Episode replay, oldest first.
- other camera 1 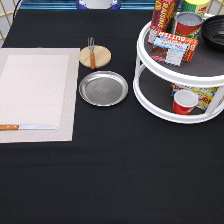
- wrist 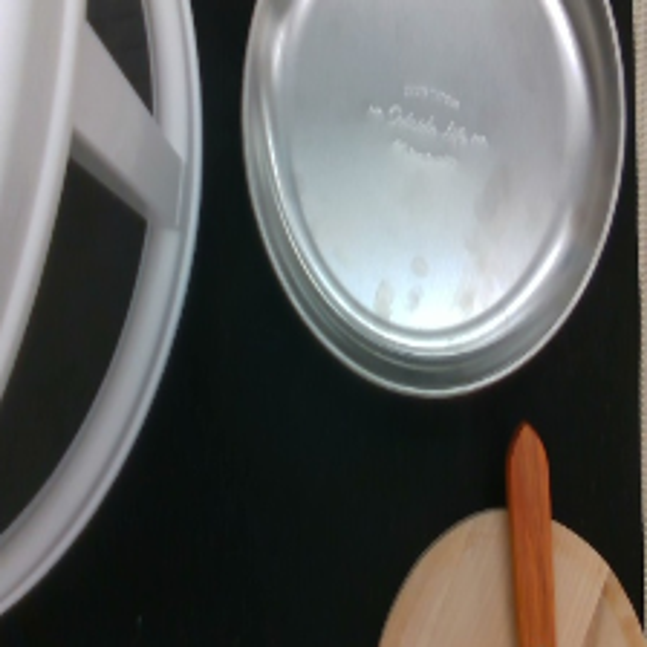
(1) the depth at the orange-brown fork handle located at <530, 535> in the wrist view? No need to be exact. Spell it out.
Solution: Twelve inches.
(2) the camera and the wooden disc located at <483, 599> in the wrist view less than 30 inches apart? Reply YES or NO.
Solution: YES.
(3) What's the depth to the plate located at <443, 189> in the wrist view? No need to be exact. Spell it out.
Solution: Thirteen inches.
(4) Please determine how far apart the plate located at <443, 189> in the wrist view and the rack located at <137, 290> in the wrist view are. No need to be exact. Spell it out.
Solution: Five inches.
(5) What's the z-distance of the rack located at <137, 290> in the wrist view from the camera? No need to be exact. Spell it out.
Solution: Twelve inches.
